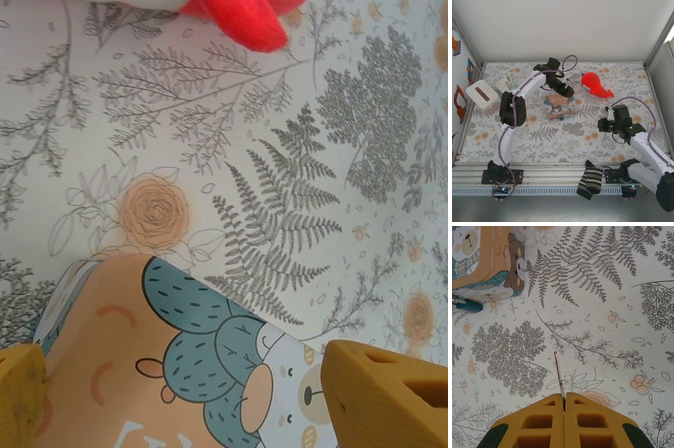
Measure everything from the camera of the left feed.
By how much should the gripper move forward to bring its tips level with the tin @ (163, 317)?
0.7 inches along the approach axis.
